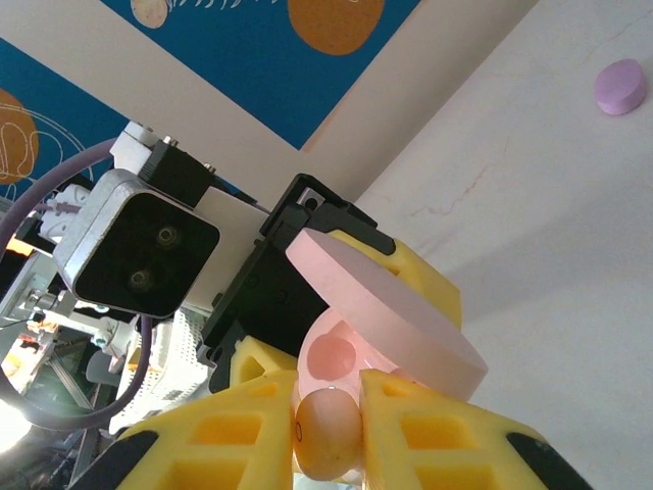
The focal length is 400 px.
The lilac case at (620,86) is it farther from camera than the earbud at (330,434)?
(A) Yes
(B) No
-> (A)
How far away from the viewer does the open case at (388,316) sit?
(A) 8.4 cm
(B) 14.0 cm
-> (A)
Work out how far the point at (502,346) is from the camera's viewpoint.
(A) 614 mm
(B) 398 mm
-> (B)
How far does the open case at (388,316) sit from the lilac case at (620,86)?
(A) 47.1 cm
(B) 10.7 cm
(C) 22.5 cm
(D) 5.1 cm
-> (A)
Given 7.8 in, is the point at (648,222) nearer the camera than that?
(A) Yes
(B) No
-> (B)
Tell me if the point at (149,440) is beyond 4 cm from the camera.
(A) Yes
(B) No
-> (A)
